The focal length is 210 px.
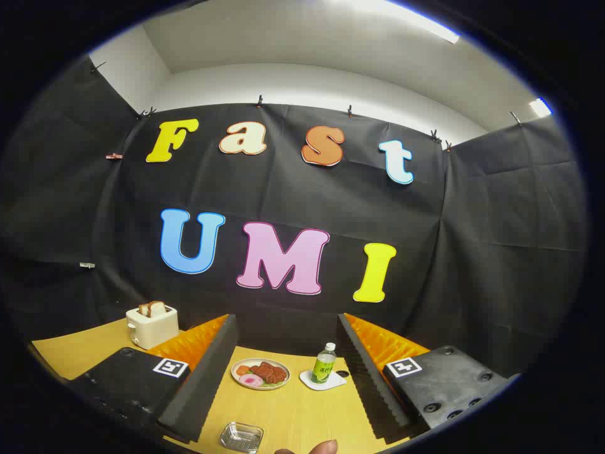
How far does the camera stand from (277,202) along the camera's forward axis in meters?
0.838

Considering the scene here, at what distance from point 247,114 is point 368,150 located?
64.3 centimetres

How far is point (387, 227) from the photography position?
84.8cm

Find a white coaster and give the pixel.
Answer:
(335,383)

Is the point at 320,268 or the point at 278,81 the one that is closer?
the point at 320,268

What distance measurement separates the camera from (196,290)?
77.2 centimetres

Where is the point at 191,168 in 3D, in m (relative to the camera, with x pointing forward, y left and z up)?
(0.840, 0.516, 0.326)

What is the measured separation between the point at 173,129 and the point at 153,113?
0.341 m

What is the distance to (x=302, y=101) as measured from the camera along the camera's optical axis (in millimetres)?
955

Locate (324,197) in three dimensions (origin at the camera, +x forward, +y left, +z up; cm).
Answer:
(85.1, -9.1, 14.4)

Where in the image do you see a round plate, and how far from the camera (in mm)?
(261,374), 487 mm

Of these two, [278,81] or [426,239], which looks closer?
[426,239]

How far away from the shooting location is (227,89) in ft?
3.124

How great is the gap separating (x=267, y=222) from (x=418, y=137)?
99.2cm

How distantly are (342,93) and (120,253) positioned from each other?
1632 millimetres

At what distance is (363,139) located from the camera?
0.906 m

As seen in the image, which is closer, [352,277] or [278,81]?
[352,277]

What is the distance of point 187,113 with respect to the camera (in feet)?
2.900

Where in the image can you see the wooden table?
[292, 410]

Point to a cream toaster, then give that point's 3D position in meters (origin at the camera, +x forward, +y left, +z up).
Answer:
[152, 324], at (0.506, 0.525, -0.391)

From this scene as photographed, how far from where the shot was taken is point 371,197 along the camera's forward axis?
86.2 centimetres
